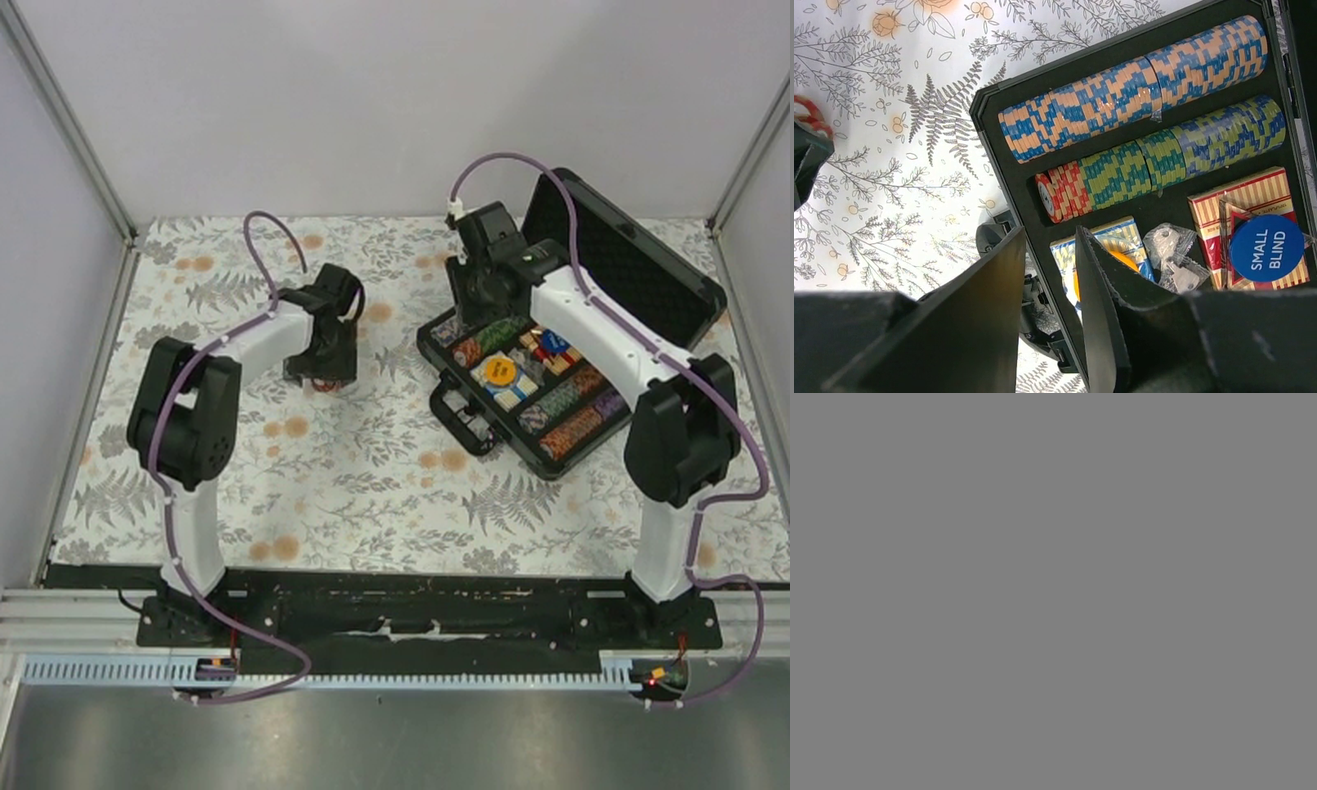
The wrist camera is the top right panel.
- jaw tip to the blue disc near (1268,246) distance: 6.4 inches
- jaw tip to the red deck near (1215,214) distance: 5.5 inches
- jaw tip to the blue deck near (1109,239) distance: 3.6 inches
